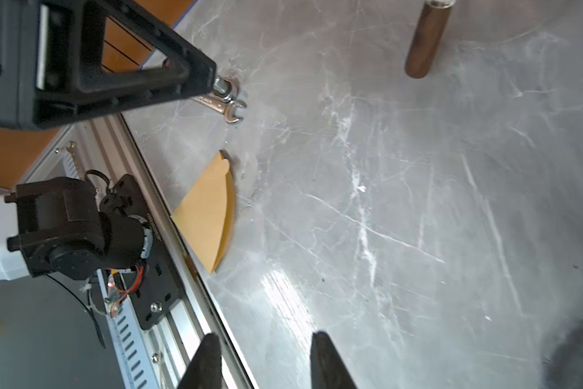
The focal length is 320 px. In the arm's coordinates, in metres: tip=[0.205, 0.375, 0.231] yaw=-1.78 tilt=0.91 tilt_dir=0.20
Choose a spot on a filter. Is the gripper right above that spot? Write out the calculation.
Filter: pixel (209, 212)
Where the gripper would land: (380, 308)
Offset right in the image ≈ -0.183 m
Offset up in the image ≈ 0.096 m
Image right, in the arm's axes = (cos(yaw), sin(yaw)) = (cos(-1.78), sin(-1.78)) = (-0.208, -0.978)
Image up, in the arm's axes = (-sin(yaw), cos(yaw)) = (0.978, -0.208)
Move = offset right · image right + offset up · image up = -0.183 · (-0.208, -0.978) + 0.096 · (0.978, -0.208) = (0.132, 0.159) m
Target = tip + move = (0.205, 0.375) + (0.132, 0.159) = (0.337, 0.534) m
Distance to move = √(0.132² + 0.159²) = 0.207 m
Lined up (within 0.02 m)? 0.207 ≥ 0.02, so no
